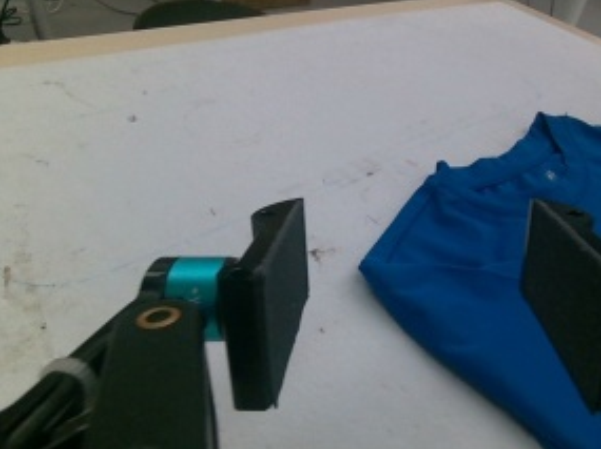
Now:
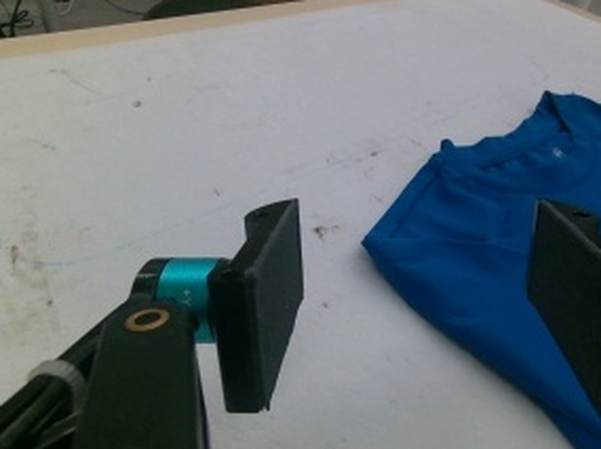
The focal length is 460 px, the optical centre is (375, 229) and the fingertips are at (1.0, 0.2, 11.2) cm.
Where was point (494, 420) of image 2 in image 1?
out of view
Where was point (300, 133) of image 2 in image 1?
[296, 152]
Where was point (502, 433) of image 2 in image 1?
out of view
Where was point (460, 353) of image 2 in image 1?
[456, 382]
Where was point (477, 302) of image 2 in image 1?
[472, 329]
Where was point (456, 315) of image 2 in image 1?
[452, 342]
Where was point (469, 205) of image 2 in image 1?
[463, 228]
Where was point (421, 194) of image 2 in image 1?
[417, 216]
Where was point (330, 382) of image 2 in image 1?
[326, 410]
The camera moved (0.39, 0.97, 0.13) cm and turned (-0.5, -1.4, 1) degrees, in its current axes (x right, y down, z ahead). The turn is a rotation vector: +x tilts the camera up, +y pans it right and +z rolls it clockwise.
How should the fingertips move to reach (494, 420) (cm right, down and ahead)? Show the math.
In image 1: out of view, so can't triangulate
Depth by eye ~ 16.6 cm
Right of the camera = (x - centre x) * depth / focal length = (494 - 375) * 16.6 / 460 = 4.3 cm
Down from the camera = (y - centre y) * depth / focal length = (420 - 229) * 16.6 / 460 = 6.9 cm
Offset = (right, down, depth) - fingertips = (4.3, 6.9, 16.6) - (1.0, 0.2, 11.2) = (3.3, 6.7, 5.4) cm
Between the fingers? no
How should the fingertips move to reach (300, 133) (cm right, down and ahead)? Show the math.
In image 1: (296, 152)
Lens distortion: small
Corrected for the turn = (296, 152) rotated by (0.5, 1.4, -1) degrees = (306, 149)
Shift in y = 149 - 133 = 16 px
Pixels from centre = 149 - 229 = -80 px
Depth = (focal length * move down - pixels from centre * move ahead) / shift = (460 * 0.97 - (-80) * 0.13) / 16 = (446.2 - (-10.4)) / 16 = 456.6 / 16 = 28.5 cm
Right of the camera = (x - centre x) * depth / focal length = (300 - 375) * 28.5 / 460 = -4.6 cm
Down from the camera = (y - centre y) * depth / focal length = (133 - 229) * 28.5 / 460 = -5.9 cm
Offset = (right, down, depth) - fingertips = (-4.6, -5.9, 28.5) - (1.0, 0.2, 11.2) = (-5.6, -6.1, 17.3) cm
Between the fingers? no
